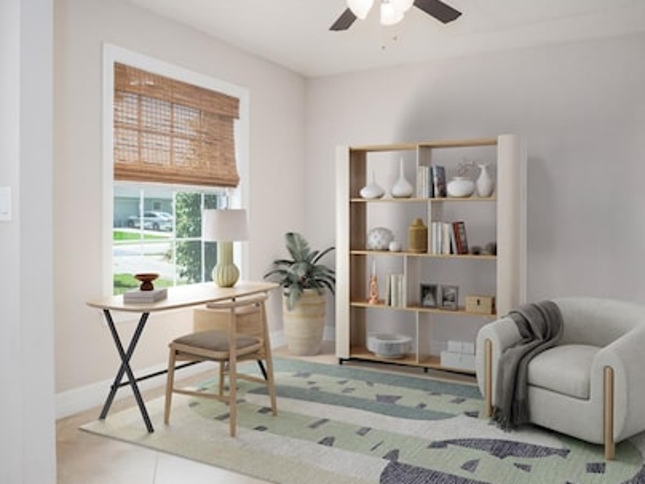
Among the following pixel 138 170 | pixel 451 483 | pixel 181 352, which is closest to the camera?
pixel 451 483

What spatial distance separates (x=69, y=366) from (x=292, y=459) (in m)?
1.61

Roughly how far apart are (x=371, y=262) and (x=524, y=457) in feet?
8.98

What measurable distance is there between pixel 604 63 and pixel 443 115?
132 centimetres

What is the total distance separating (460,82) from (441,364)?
2427 millimetres

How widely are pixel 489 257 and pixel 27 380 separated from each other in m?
3.16

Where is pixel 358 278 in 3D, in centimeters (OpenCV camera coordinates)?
(31, 31, 496)

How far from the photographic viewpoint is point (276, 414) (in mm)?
3500

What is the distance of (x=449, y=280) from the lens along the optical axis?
5.06m

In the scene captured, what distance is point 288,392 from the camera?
399cm

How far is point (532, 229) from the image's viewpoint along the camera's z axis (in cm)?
477

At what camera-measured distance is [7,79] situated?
85.9 inches

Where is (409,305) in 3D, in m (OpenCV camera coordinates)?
(0.70, 0.51, 4.66)

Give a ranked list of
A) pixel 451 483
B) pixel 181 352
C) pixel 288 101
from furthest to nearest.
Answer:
pixel 288 101 → pixel 181 352 → pixel 451 483

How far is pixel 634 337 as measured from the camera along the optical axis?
2.96m

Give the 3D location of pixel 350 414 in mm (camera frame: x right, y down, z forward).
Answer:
(170, 1052, 3535)

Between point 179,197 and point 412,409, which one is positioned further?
point 179,197

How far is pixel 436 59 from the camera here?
5108mm

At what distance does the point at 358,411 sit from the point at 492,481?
1.10m

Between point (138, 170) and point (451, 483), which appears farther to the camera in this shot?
point (138, 170)

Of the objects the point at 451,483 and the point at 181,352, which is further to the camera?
the point at 181,352

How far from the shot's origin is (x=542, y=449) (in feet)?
9.82

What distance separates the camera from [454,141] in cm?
437
